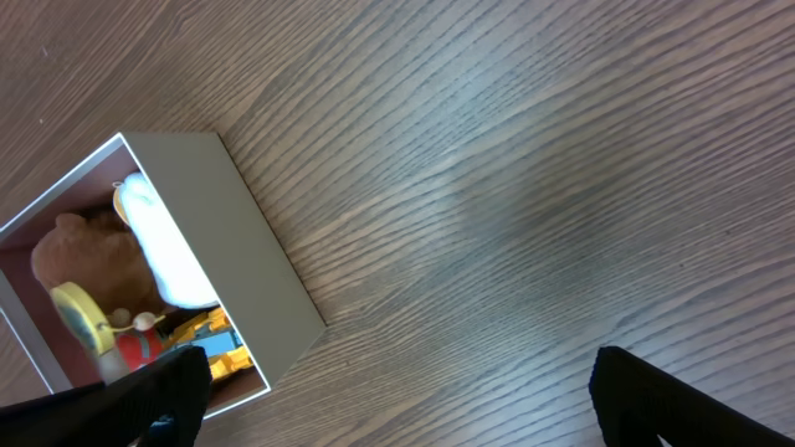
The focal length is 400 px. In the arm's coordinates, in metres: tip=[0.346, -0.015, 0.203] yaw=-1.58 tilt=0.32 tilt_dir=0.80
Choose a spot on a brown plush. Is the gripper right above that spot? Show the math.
Brown plush: pixel (87, 253)
Spot straight below the gripper: (462, 211)
Gap right in the picture ≈ -0.284 m
Gap up in the picture ≈ -0.037 m
Picture right, in the arm's axes = (cos(yaw), sin(yaw)) = (cos(-1.58), sin(-1.58)) = (-0.009, -1.000)
Picture up, in the arm's axes = (-sin(yaw), cos(yaw)) = (1.000, -0.009)
Move = gap right × picture right + gap up × picture up = -0.284 × (-0.009, -1.000) + (-0.037) × (1.000, -0.009) = (-0.034, 0.284) m
Goal = tip + move = (0.346, -0.015) + (-0.034, 0.284) = (0.312, 0.269) m
Length of the move = √((-0.034)² + 0.284²) = 0.286 m
Lined up (within 0.02 m)? 0.286 ≥ 0.02, so no
